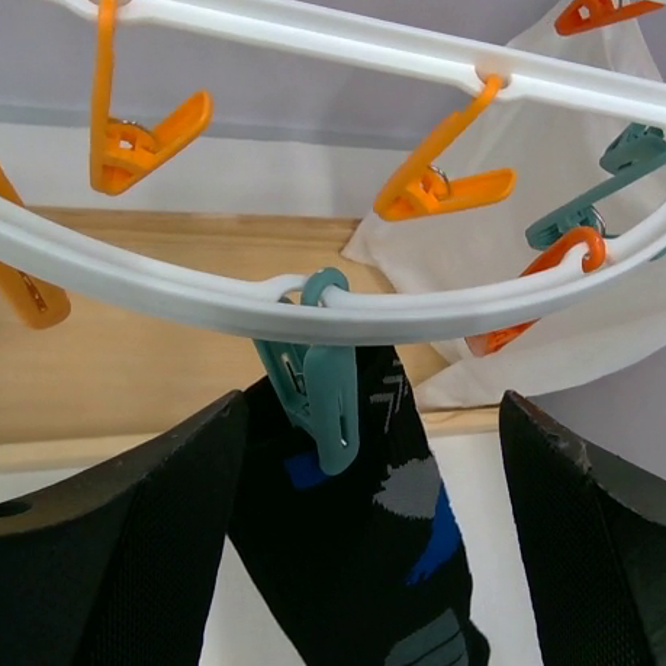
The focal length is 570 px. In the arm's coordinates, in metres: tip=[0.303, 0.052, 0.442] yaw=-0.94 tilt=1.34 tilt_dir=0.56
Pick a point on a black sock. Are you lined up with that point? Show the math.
Black sock: at (353, 556)
Going straight down, the gripper lands at: (370, 399)
Gap right in the picture ≈ 0.014 m, ignoring height (the point only appears left of the landing spot because of the viewpoint)
Gap up in the picture ≈ -0.034 m
Picture right, in the arm's axes = (cos(yaw), sin(yaw)) = (cos(-0.94), sin(-0.94)) = (0.590, -0.808)
Picture up, in the arm's axes = (-sin(yaw), cos(yaw)) = (0.808, 0.590)
Move = gap right * picture right + gap up * picture up = 0.014 * (0.590, -0.808) + (-0.034) * (0.808, 0.590) = (-0.019, -0.031) m
Goal = tip + move = (0.303, 0.052) + (-0.019, -0.031) = (0.284, 0.021) m
Distance to move = sqrt((-0.019)^2 + (-0.031)^2) = 0.036 m
Lined up (within 0.02 m)? 0.036 >= 0.02, so no
